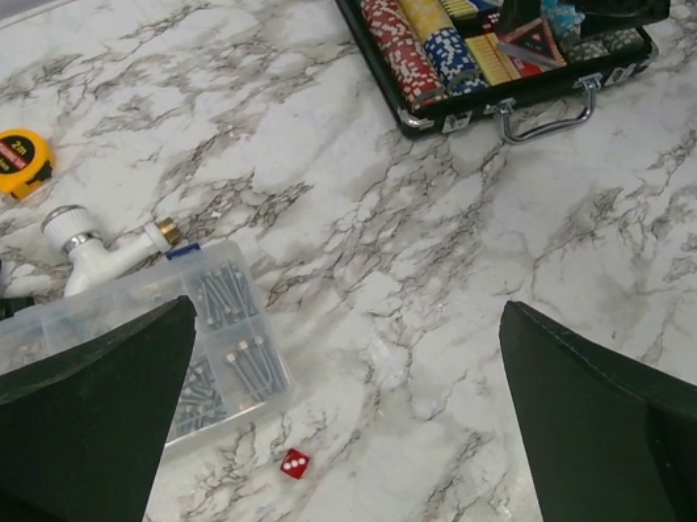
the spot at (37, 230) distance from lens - 45 cm.
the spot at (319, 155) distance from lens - 50 cm.
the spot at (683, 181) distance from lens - 51 cm.
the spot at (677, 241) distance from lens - 48 cm.
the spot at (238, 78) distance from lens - 52 cm.
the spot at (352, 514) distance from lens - 38 cm.
